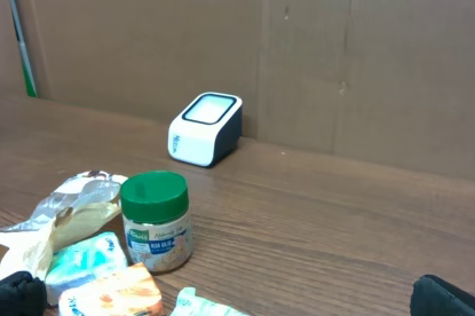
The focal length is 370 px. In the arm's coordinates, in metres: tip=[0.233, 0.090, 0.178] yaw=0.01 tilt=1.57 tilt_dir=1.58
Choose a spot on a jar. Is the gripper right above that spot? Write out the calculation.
Jar: pixel (155, 202)
Spot straight below the gripper: below the image
Error right in the image ≈ -0.073 m
Error up in the image ≈ 0.220 m
Image right, in the arm's axes = (cos(yaw), sin(yaw)) = (cos(0.01), sin(0.01)) = (1.000, 0.010)
Image up, in the arm's axes = (-sin(yaw), cos(yaw)) = (-0.010, 1.000)
Move = error right × image right + error up × image up = -0.073 × (1.000, 0.010) + 0.220 × (-0.010, 1.000) = (-0.075, 0.219) m
Goal = tip + move = (0.233, 0.090) + (-0.075, 0.219) = (0.158, 0.309) m
Distance to move = √((-0.075)² + 0.219²) = 0.231 m
Lined up (within 0.02 m)? 0.231 ≥ 0.02, so no
